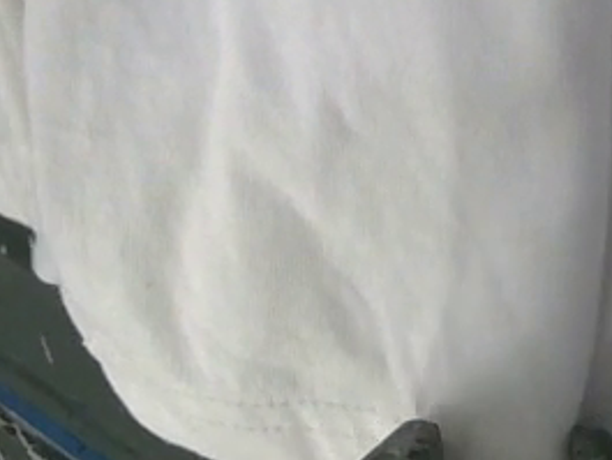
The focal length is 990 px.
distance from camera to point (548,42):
0.106 meters.
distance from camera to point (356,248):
0.137 meters.
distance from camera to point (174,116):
0.150 meters.
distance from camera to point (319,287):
0.143 meters.
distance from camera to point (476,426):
0.136 meters.
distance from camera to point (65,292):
0.172 meters.
